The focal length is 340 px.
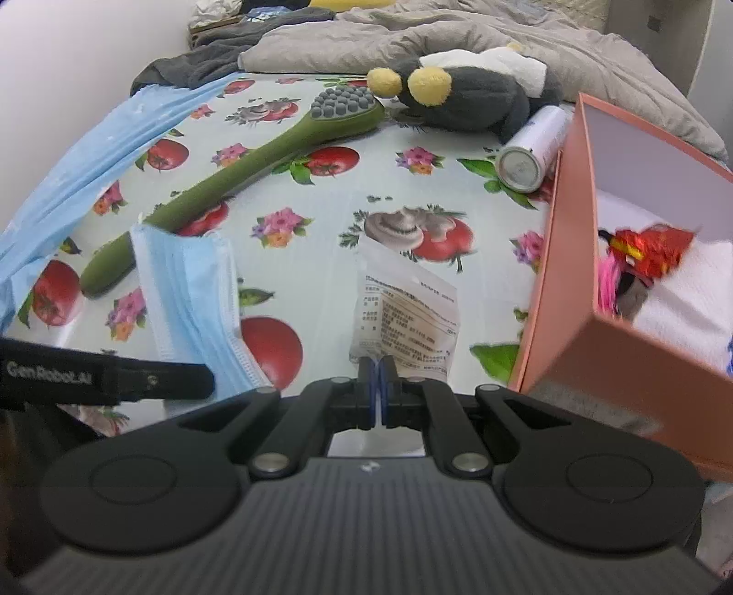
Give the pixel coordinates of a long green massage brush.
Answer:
(257, 169)

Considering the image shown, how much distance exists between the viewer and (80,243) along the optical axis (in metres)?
0.273

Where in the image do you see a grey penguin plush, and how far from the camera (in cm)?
[472, 100], 34.6 cm

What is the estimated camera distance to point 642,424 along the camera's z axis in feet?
0.454

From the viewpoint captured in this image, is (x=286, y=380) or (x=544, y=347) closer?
(x=544, y=347)

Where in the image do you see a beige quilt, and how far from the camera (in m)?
(458, 41), 0.511 m

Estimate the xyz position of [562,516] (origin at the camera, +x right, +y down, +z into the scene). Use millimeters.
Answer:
(33, 39, 41)

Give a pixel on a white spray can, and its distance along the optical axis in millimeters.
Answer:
[531,146], 323 millimeters

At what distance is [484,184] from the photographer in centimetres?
36.5

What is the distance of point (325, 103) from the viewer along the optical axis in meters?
0.400

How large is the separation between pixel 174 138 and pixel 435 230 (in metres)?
0.418

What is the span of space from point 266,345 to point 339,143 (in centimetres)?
29.1

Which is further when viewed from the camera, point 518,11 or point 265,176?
point 518,11

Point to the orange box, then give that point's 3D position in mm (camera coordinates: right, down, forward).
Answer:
(568, 284), at (107, -1, 163)

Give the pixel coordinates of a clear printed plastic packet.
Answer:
[406, 315]

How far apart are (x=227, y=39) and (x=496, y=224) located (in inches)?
38.53

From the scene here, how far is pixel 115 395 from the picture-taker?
9.3 centimetres

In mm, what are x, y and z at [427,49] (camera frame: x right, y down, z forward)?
(107, -454, 535)

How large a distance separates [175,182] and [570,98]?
2.395 ft

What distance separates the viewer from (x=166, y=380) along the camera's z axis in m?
0.132

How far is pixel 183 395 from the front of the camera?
0.483 feet

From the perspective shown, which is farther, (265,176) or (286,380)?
(265,176)

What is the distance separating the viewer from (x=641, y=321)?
17.8cm
